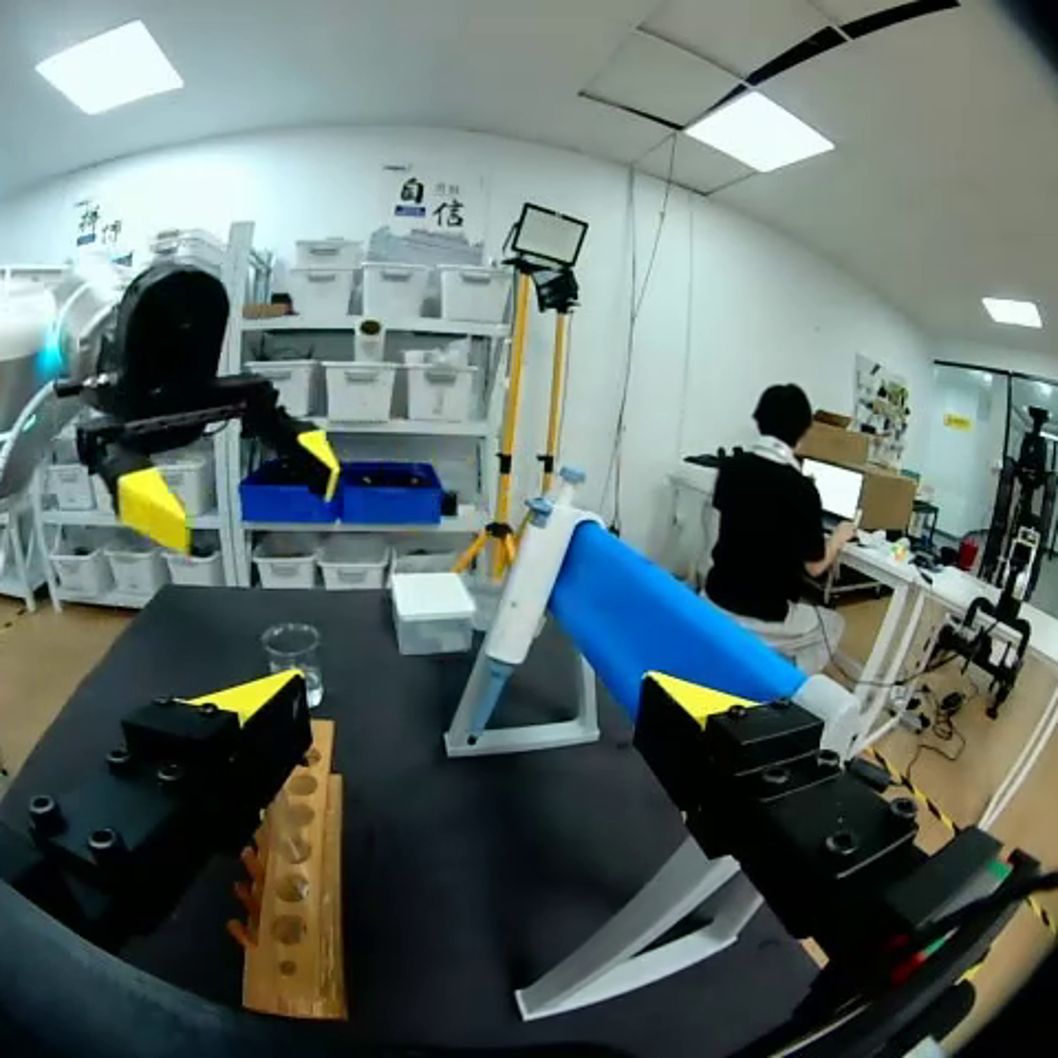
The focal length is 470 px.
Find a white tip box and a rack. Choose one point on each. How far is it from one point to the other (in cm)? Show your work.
White tip box: at (428, 611), depth: about 60.3 cm
Rack: at (296, 893), depth: about 18.7 cm
Difference in the image plane: about 10.0 cm
Depth difference = 60.3 - 18.7 = 41.6 cm
Total distance = sqrt(difference in the image plane^2 + depth difference^2) = sqrt(10.0^2 + 41.6^2) = 42.8 cm
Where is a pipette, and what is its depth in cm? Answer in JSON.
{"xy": [525, 585], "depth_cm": 31.6}
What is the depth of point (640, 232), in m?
2.285
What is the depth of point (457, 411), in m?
1.881
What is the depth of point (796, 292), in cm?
258.1
